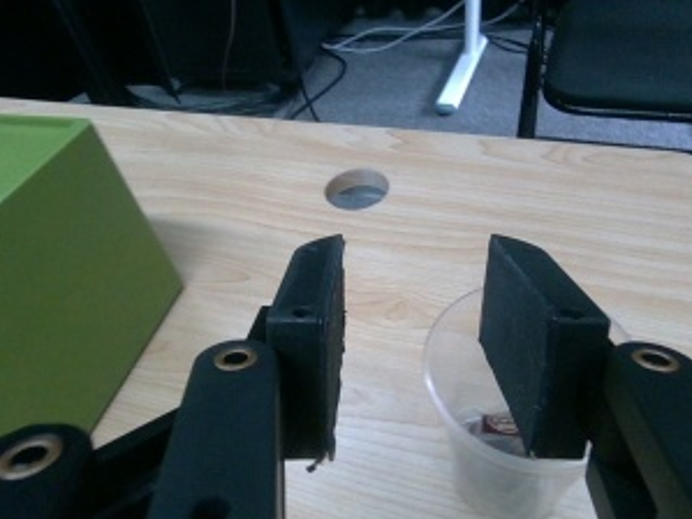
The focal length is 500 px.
1. please estimate depth for pixel [417, 392]
a. 53.1 cm b. 106.9 cm c. 215.0 cm d. 26.4 cm
d.
2. What margin of depth does the green lid located at [1, 283] have over the cup located at [494, 459]?
a. 6.6 cm b. 12.4 cm
a.
3. Is pixel [558, 121] or is pixel [179, 276] the farther one from the camera?
a. pixel [558, 121] b. pixel [179, 276]
a.
